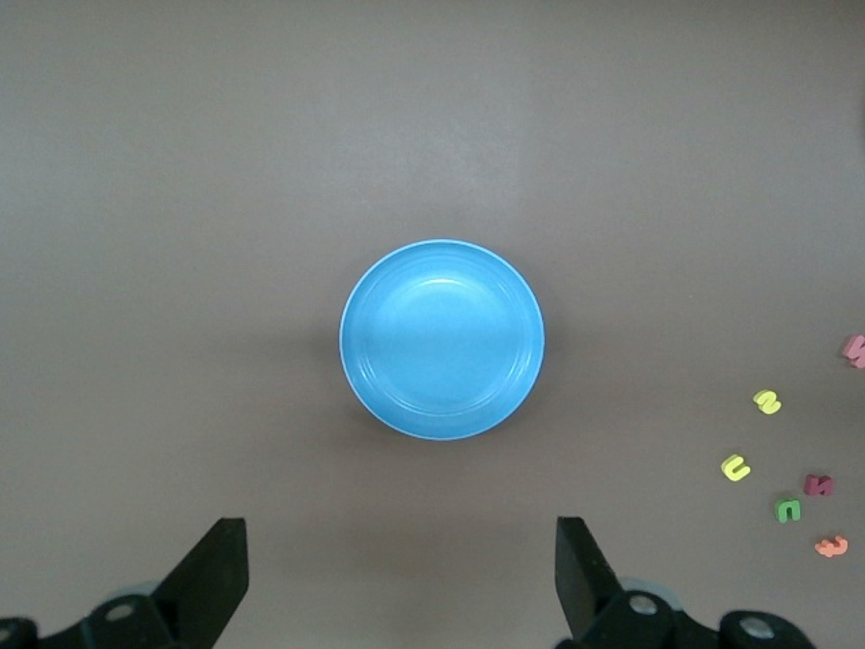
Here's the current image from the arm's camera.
1. i need the depth for the blue plate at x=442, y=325
Measure in cm. Digits only.
52.3
2. Which way should I jog the tool to line it up with the blue plate, left or right?
right
3. Does pointing the jaws straight at the blue plate require an upward or a downward shift in the gripper camera image?
up
